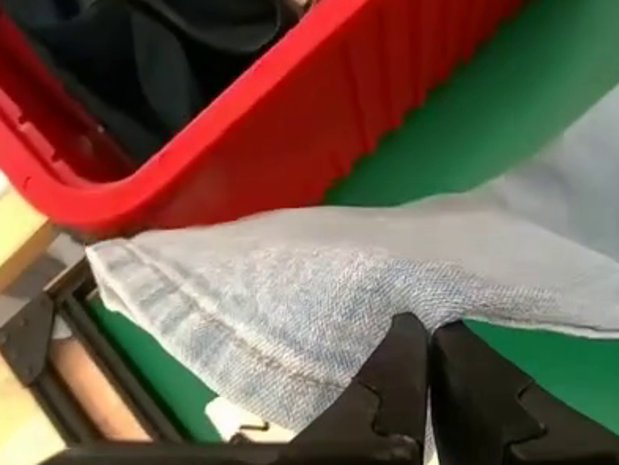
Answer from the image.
Tell me the distance from the camera to the spot at (402, 186). Roughly is fine. Answer: 45cm
which is nearer, the spot at (596, 164) or the spot at (530, 415) Answer: the spot at (530, 415)
depth check: the spot at (615, 226) beyond the spot at (311, 37)? Yes or no? Answer: yes
Depth reading at the spot at (103, 377)? Roughly is fine. Answer: 45cm
How far does the camera sit from the spot at (142, 65)? Roughly is fine. Answer: 42cm
